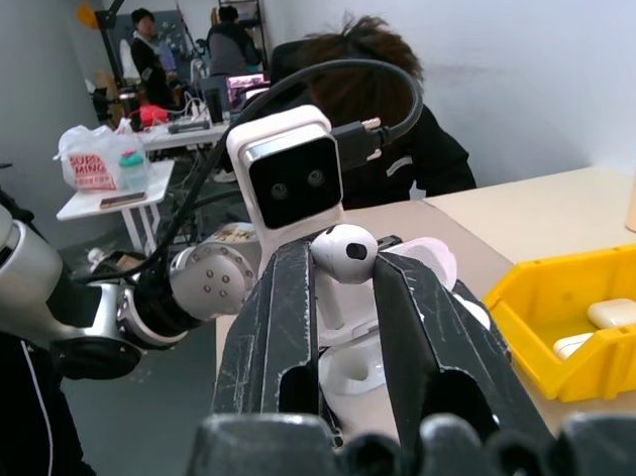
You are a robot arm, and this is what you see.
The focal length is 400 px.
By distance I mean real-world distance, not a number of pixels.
<question>How far off is the spot at (x=160, y=333) from the spot at (x=334, y=262)?</question>
<answer>about 10.1 inches</answer>
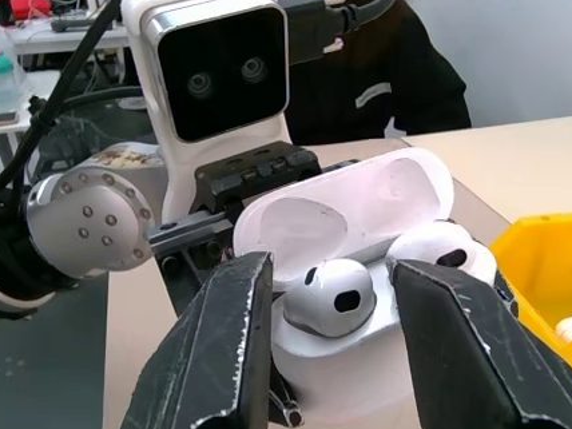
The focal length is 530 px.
<question>How far off is the open white case near (x=345, y=377) from the earbud near (x=329, y=297)?</question>
<answer>about 0.7 inches</answer>
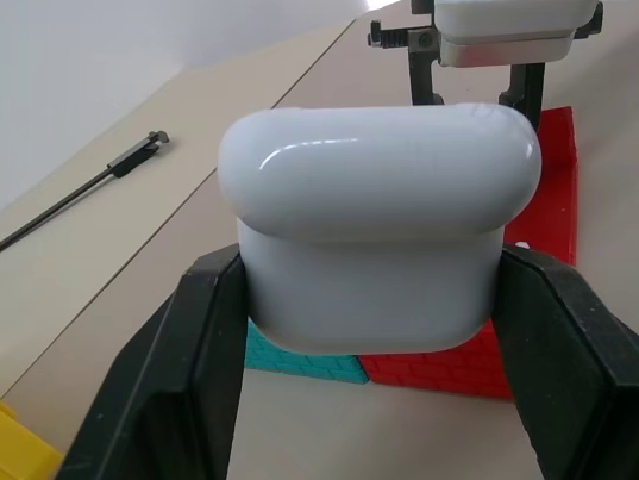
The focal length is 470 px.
<question>How far off is the spot at (x=298, y=343) from the case near (x=376, y=234)?</question>
<answer>about 1.2 inches</answer>
